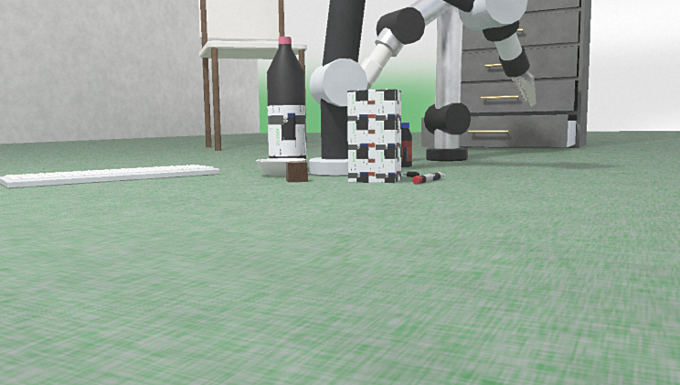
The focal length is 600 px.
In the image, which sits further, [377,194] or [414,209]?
[377,194]

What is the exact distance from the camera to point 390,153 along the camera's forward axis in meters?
1.127

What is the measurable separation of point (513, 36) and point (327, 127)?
0.453 meters

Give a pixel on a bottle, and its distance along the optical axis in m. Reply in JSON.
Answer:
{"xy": [286, 104], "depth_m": 1.356}

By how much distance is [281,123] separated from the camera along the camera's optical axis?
53.59 inches

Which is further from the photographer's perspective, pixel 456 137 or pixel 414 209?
pixel 456 137

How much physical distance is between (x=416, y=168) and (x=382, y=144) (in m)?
0.353

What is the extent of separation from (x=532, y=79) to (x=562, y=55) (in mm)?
1105

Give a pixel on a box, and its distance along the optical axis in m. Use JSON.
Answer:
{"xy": [374, 135], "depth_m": 1.131}

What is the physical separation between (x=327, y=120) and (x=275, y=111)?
0.456ft

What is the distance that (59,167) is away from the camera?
5.452 ft

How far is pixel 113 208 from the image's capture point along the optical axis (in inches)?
32.81

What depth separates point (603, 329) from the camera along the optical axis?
0.336 metres

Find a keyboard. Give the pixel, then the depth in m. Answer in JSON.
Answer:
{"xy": [104, 176], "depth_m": 1.222}

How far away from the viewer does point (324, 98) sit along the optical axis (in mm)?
1287

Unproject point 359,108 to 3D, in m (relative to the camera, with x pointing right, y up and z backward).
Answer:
(0.037, 0.159, -1.133)

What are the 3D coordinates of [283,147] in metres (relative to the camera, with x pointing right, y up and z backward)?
(-0.129, 0.102, -1.367)

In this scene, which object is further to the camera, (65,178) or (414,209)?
(65,178)

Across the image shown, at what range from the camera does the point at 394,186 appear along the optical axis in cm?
108.2

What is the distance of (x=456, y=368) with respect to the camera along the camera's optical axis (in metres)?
0.285

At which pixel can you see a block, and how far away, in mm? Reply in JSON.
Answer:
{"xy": [296, 171], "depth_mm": 1168}
